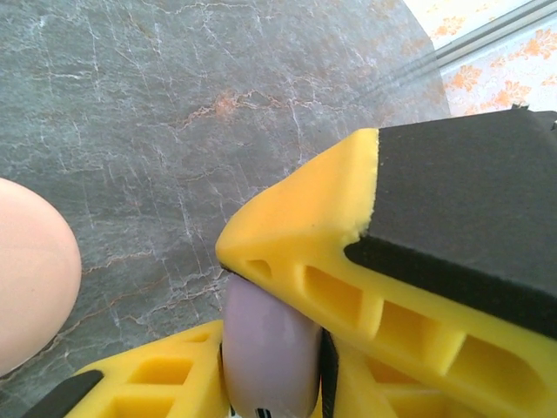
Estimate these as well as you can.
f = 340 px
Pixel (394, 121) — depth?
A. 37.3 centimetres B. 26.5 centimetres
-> A.
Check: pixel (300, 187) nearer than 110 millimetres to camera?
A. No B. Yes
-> B.
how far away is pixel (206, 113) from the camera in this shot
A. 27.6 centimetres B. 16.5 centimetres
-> B.
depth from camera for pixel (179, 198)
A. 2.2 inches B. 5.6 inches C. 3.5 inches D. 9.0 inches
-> B.
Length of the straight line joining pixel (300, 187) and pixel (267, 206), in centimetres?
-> 0.8 centimetres
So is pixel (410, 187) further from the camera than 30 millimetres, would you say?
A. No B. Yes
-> B.
